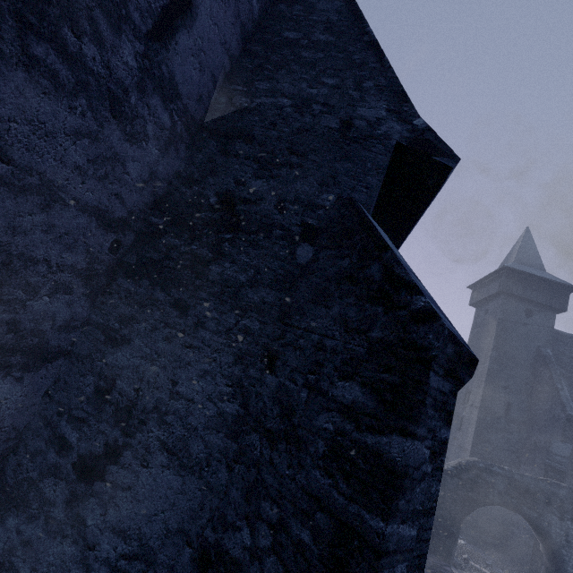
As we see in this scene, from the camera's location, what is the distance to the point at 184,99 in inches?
131

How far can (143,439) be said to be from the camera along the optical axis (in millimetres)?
2625

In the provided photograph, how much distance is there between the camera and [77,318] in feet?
9.59

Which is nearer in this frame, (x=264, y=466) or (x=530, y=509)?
(x=264, y=466)

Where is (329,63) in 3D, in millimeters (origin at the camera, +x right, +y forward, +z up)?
(572, 3854, 3005)

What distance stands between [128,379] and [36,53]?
264 centimetres

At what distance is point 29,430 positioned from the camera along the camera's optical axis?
9.09 feet

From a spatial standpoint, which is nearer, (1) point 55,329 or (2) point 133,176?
(1) point 55,329

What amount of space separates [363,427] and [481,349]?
20.6 meters

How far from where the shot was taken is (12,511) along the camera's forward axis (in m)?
2.56

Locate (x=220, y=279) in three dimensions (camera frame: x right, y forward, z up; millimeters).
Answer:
(-696, 3031, 71)

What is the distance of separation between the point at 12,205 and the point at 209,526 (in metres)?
2.85

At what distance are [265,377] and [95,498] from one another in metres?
1.81

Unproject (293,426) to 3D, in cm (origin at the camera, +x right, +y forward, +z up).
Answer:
(5, 219, -107)

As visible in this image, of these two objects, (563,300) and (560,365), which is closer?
(560,365)

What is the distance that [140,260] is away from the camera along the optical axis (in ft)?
10.6

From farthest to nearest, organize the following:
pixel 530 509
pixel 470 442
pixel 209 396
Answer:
1. pixel 470 442
2. pixel 530 509
3. pixel 209 396

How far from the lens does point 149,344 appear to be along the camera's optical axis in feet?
9.52

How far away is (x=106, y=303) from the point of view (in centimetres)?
310

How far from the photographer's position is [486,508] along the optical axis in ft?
48.2

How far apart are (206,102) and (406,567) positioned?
479 centimetres

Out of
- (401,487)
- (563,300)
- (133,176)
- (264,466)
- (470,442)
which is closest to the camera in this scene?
(401,487)

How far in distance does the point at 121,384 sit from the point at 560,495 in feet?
46.8
